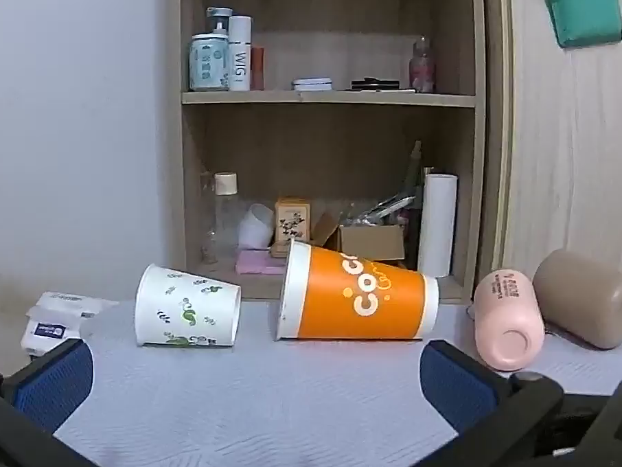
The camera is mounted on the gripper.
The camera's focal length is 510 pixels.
For the tan bottle located at (585,298) to be kept by the crop, which half of the frame should be trimmed off, right or left?
=> left
A mislabeled point sits on the orange cup located at (333,294) although it was supposed to mark the pink bottle located at (509,329). Is the mistake an offset to the right or left?
=> left
Does the right side of the frame lie nearer to the pink bottle located at (509,329) than the left side does?
=> yes
Approaching the orange cup located at (333,294) to sweep it apart from the white paper cup located at (181,308): come at it from the right or left, in camera terms?
=> left
